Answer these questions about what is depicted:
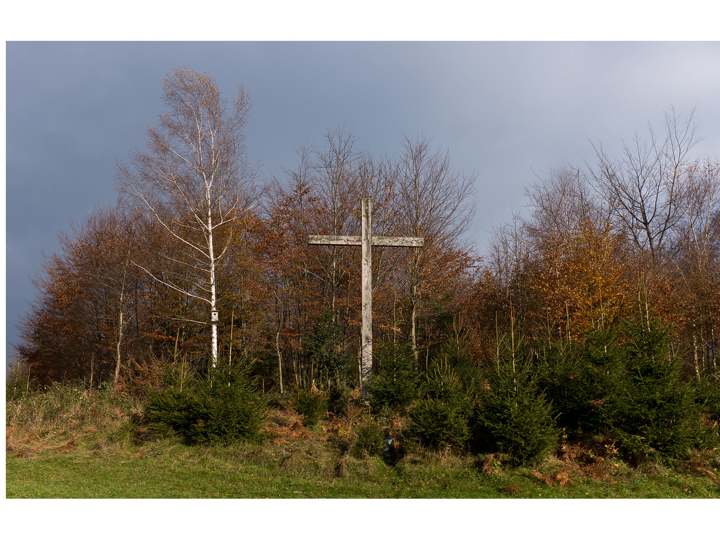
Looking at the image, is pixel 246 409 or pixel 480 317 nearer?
pixel 246 409

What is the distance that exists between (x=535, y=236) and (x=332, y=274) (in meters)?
10.2

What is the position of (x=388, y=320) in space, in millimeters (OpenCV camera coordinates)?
(1029, 1789, 15279)

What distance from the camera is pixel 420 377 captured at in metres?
11.6

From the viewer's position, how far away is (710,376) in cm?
1027

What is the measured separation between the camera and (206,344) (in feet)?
55.6

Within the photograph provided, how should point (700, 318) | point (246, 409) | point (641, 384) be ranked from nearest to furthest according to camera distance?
point (641, 384)
point (246, 409)
point (700, 318)

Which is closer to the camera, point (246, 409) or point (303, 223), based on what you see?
point (246, 409)

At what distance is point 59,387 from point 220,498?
9.26 meters

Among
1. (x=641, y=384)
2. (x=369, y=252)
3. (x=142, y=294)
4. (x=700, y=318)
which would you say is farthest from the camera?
(x=142, y=294)

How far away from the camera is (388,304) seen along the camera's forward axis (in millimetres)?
16419

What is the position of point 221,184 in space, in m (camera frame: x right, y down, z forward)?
(-4.21, -2.62, 13.20)

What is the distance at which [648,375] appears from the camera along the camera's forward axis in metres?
7.56

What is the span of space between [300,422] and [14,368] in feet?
30.8

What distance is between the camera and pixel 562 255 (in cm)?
1543

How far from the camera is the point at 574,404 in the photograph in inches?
322

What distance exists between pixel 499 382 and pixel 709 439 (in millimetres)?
3680

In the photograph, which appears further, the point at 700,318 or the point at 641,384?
the point at 700,318

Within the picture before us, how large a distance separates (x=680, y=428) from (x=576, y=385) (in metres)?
1.74

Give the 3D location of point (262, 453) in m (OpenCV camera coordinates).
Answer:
(-1.87, 3.52, 8.27)

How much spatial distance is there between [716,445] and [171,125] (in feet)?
49.1

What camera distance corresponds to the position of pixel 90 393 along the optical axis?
12.9m

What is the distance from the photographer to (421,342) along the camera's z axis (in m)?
20.0
